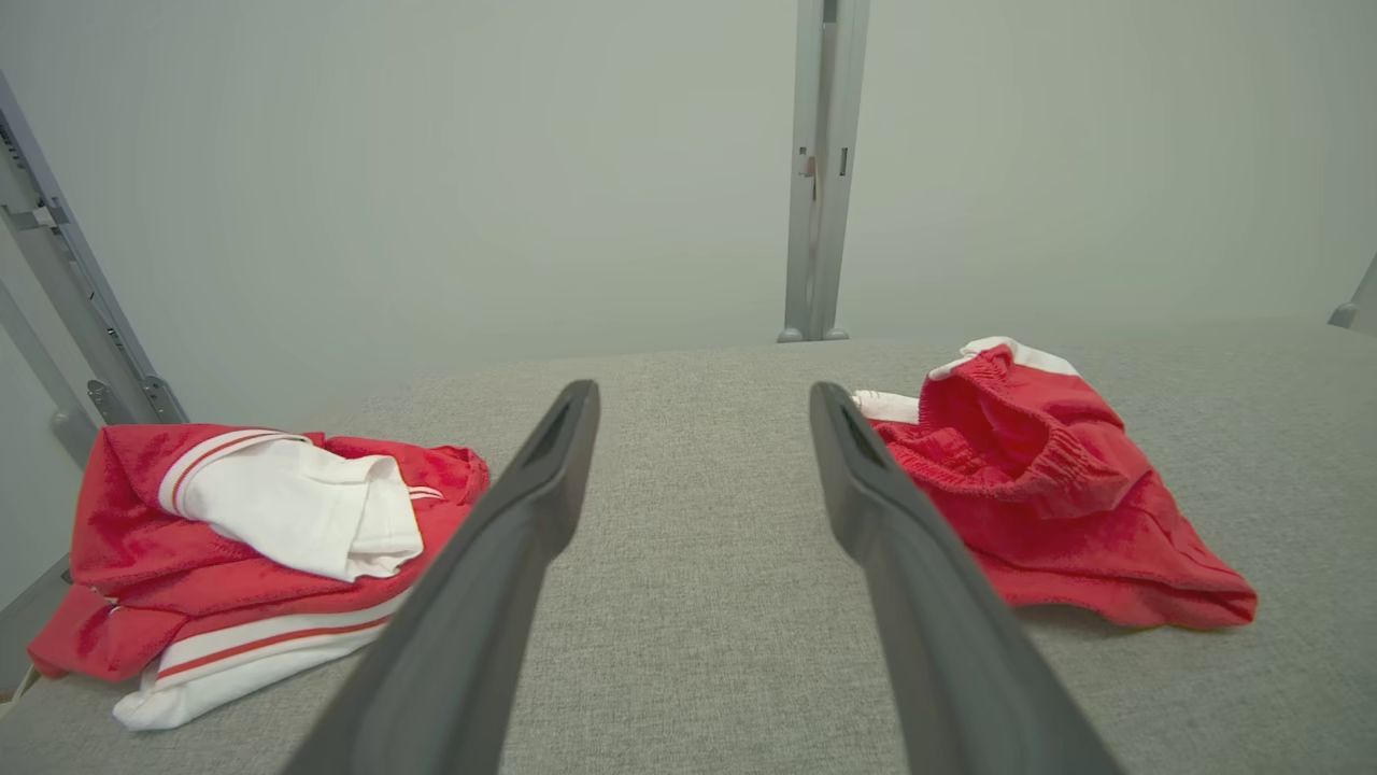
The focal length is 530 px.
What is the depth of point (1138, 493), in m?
0.228
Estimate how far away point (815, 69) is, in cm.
63.8
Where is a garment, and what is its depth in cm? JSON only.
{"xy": [188, 609], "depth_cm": 22.2}
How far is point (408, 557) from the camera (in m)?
0.238
